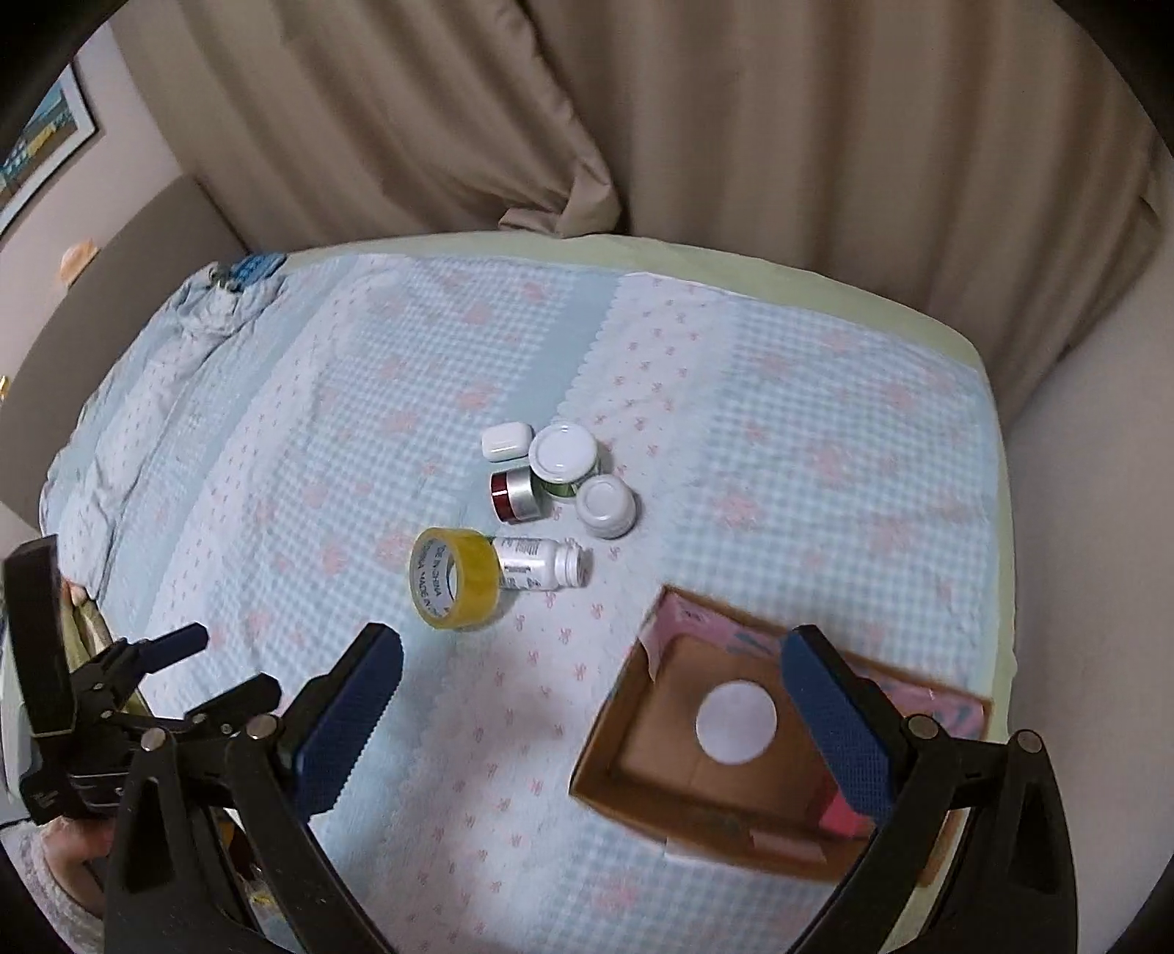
[request] is the white bottle at pixel <532, 564> thinner than 8 cm across
Reply YES or NO.
[reply] YES.
[request] What distance separates the tape roll at pixel <442, 574> from the camera? Give it in cm. Tell me briefly.
[reply] Its depth is about 43.5 cm.
[request] How long is the white bottle at pixel <532, 564> please? Give it in cm. Tell me briefly.
[reply] Roughly 7.9 cm.
[request] Give the 3D distance separating the white bottle at pixel <532, 564> and the tape roll at pixel <442, 574>. Give it in cm. Tell me briefly.
[reply] Around 10.4 cm, point to point.
